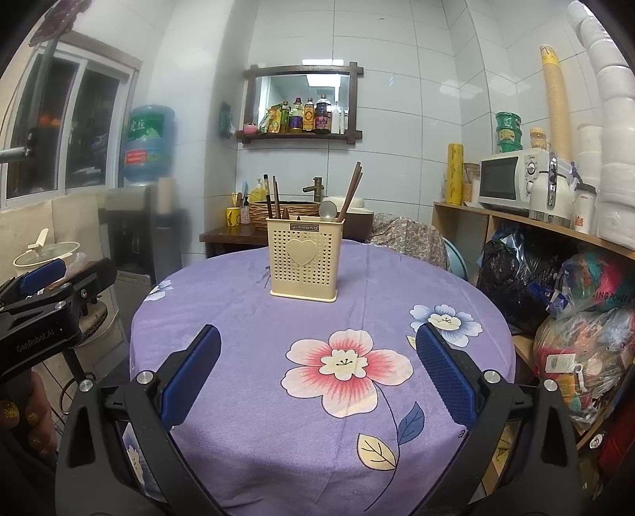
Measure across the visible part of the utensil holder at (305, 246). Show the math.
Physical span: about 13.1 cm
Edges: (269, 254), (338, 261)
Span in pixels = sqrt((338 - 269)^2 + (261 - 254)^2) = 69 px
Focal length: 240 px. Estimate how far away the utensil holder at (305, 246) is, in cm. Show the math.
Distance from the camera = focal length * physical span / span in pixels = 240 * 13.1 / 69 = 45.6 cm
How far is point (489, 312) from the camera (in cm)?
40.3
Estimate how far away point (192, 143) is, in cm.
103.4
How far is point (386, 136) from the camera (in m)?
1.335
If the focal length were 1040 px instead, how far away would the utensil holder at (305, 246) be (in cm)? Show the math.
Distance from the camera = focal length * physical span / span in pixels = 1040 * 13.1 / 69 = 197.4 cm
